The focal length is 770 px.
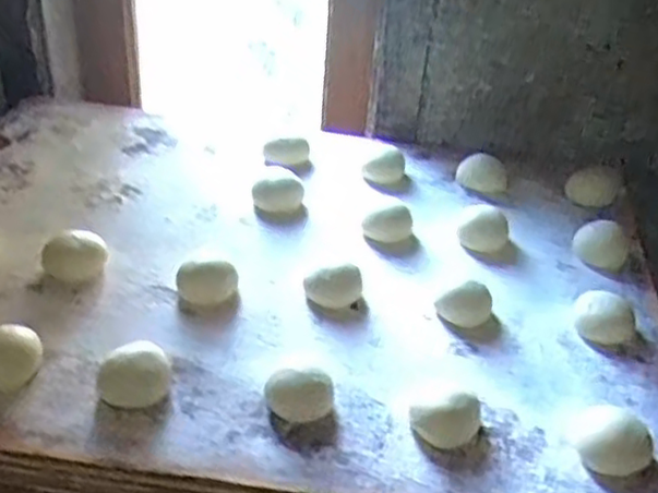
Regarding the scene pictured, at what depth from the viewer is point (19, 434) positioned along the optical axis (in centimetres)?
47.1

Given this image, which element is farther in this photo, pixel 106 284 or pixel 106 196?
pixel 106 196

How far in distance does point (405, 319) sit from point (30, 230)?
31.5cm

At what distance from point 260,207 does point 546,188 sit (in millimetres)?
281

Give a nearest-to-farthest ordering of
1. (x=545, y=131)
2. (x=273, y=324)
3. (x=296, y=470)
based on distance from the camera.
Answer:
(x=296, y=470), (x=273, y=324), (x=545, y=131)

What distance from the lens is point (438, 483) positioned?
17.52 inches

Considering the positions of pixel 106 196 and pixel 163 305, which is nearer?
pixel 163 305

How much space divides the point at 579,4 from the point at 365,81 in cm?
22.5

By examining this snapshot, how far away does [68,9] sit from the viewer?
829mm

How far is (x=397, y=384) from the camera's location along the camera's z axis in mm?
508

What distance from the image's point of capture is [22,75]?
34.33 inches

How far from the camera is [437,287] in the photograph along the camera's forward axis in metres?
0.601

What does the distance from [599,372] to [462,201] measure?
21.6 cm

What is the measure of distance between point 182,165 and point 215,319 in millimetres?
229

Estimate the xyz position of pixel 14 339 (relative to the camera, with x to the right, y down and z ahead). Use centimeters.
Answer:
(-20.1, 6.0, 50.3)

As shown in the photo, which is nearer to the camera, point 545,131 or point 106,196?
point 106,196

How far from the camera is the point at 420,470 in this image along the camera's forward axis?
1.484 ft

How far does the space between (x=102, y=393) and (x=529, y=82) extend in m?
0.512

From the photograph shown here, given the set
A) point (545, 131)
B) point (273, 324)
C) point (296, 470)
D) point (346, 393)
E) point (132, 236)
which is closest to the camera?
point (296, 470)

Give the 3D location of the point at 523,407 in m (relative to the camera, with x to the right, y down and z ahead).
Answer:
(0.126, 0.104, 0.496)

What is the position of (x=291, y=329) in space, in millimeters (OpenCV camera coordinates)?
(-26, 60, 554)

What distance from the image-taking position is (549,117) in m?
0.780

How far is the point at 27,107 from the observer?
84.5 cm
